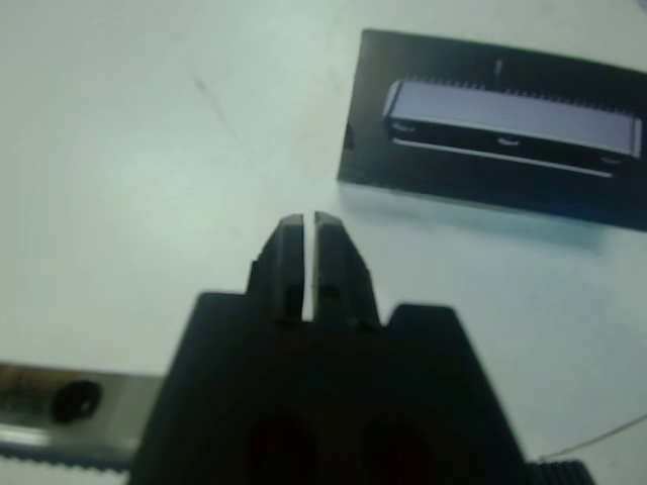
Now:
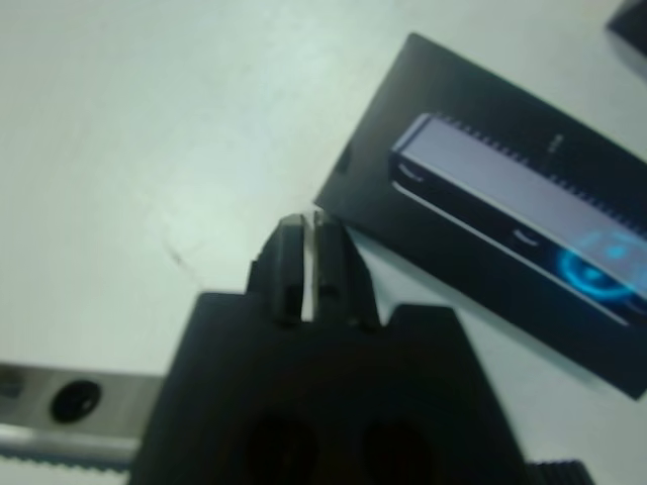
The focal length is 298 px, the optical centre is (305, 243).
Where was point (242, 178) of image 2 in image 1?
[277, 21]
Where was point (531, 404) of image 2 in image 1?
[507, 243]
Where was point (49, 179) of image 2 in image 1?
[78, 14]
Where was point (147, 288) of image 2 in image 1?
[163, 126]
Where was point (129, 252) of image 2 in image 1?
[150, 88]
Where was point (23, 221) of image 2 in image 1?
[41, 56]
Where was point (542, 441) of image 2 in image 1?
[514, 278]
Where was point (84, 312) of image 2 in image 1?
[90, 151]
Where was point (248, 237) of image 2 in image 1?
[274, 79]
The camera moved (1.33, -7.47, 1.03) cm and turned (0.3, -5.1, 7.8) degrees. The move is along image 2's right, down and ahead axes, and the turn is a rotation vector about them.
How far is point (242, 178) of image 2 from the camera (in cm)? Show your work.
Match in image 1: (277, 21)
Lens distortion: small
Without the rotation = (277, 21) rotated by (-0.3, 5.1, -7.8) degrees = (274, 29)
Disparity in y = 29 - 178 = -149 px
Pixels from centre = 29 - 243 = -214 px
Depth = (focal length * move down - pixels from centre * move ahead) / disparity = (298 * (-7.47) - (-214) * 1.03) / (-149) = (-2226.06 - (-220.42)) / (-149) = -2005.64 / (-149) = 13.5 cm
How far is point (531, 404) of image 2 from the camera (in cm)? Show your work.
Match in image 1: (507, 243)
Lens distortion: small
Without the rotation = (507, 243) rotated by (-0.3, 5.1, -7.8) degrees = (546, 213)
Disparity in y = 213 - 404 = -191 px
Pixels from centre = 213 - 243 = -30 px
Depth = (focal length * move down - pixels from centre * move ahead) / disparity = (298 * (-7.47) - (-30) * 1.03) / (-191) = (-2226.06 - (-30.9)) / (-191) = -2195.16 / (-191) = 11.5 cm
